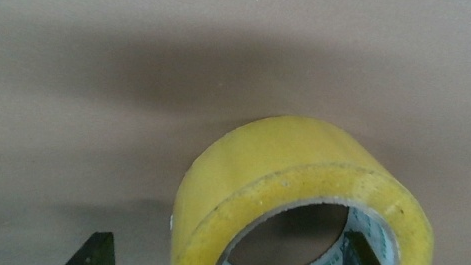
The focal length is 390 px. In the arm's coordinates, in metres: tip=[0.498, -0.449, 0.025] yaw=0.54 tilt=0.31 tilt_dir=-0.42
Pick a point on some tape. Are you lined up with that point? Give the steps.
Tape: at (278, 164)
Where the gripper would land: (225, 217)
Offset right in the picture ≈ 0.017 m
Offset up in the picture ≈ 0.044 m
Picture right, in the arm's axes = (cos(yaw), sin(yaw)) = (cos(0.54), sin(0.54)) = (0.858, 0.514)
Picture up, in the arm's axes = (-sin(yaw), cos(yaw)) = (-0.514, 0.858)
Move = offset right × picture right + offset up × picture up = 0.017 × (0.858, 0.514) + 0.044 × (-0.514, 0.858) = (-0.008, 0.046) m
Target = tip + move = (0.498, -0.449) + (-0.008, 0.046) = (0.490, -0.403) m
Distance to move = √((-0.008)² + 0.046²) = 0.047 m
Lined up (within 0.02 m)? 0.047 ≥ 0.02, so no
